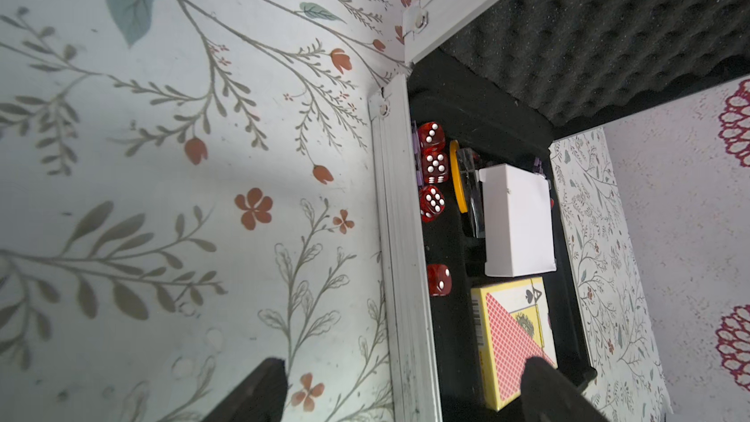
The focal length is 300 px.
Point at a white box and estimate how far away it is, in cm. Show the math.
Location: (516, 194)
Edge pixels: (514, 167), (521, 275)
Apparent size = √((521 - 514)² + (275 - 167)²) = 108 px
Physical size ≈ 7.1 cm
Distance from the camera = focal length × physical size / apparent size = 300 × 7.1 / 108 = 19.7 cm
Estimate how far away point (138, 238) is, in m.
0.103
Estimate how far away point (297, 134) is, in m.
0.154
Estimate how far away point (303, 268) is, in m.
0.140
